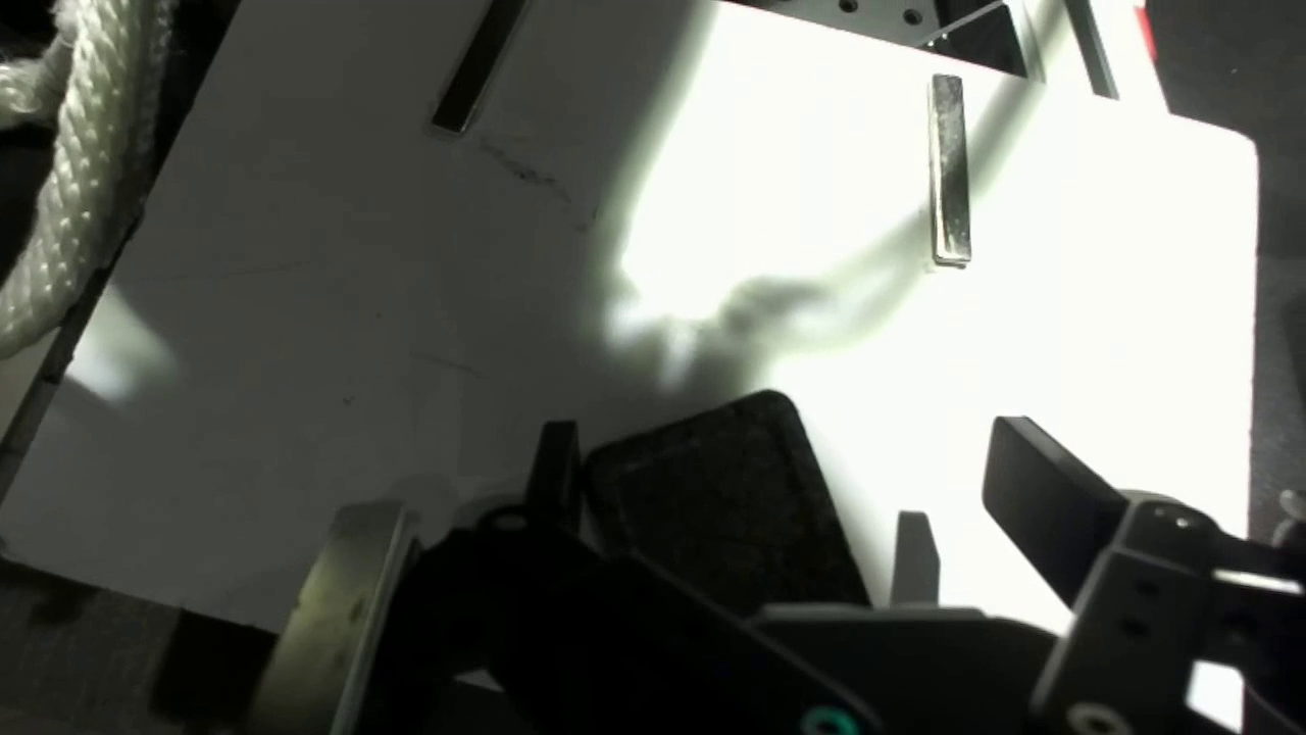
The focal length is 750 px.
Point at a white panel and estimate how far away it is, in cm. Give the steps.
Position in the image: (306, 338)
Edge pixels: (92, 315), (1255, 315)
Apparent size = 1255 - 92 = 1163 px
True size: about 30.6 cm
Depth = focal length * true size / apparent size = 750 * 30.6 / 1163 = 19.7 cm
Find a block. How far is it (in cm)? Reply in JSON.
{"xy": [735, 522], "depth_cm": 17.6}
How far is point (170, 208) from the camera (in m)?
0.20
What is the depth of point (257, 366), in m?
0.19
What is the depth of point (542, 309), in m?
0.20
